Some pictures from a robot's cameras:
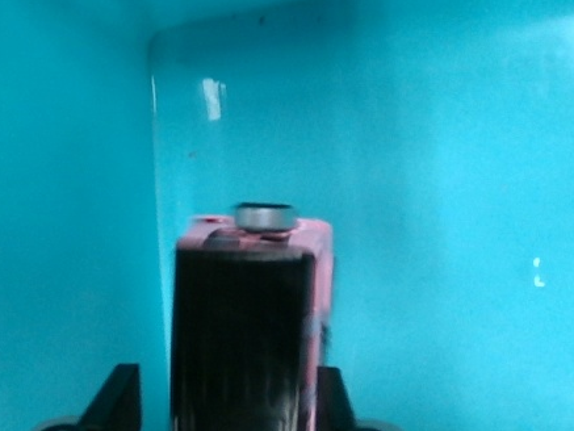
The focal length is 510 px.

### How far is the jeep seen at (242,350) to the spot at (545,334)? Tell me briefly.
The distance is about 120 mm.

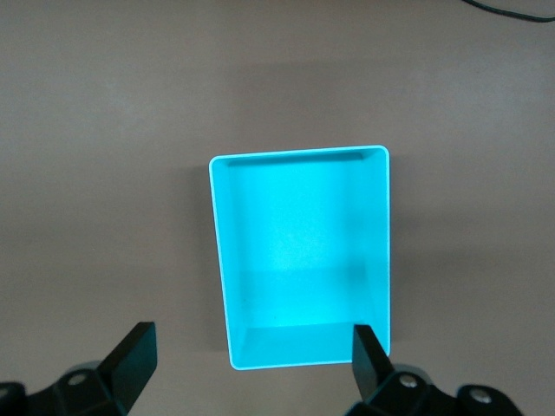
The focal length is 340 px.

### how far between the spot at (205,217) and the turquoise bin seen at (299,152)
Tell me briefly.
Approximately 192 mm.

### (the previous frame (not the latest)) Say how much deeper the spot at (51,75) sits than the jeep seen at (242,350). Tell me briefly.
The gap is 35 mm.

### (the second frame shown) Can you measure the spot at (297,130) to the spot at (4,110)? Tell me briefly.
Just about 458 mm.

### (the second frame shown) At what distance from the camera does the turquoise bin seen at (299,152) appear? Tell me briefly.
The depth is 467 mm.

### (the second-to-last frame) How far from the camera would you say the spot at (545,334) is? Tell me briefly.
194 mm, roughly.

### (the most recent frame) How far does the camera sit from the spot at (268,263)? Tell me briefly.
It's about 560 mm away.

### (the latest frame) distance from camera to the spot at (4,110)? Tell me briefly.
About 520 mm.

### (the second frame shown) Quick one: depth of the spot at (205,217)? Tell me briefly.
548 mm from the camera.

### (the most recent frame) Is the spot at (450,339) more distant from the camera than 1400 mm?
no

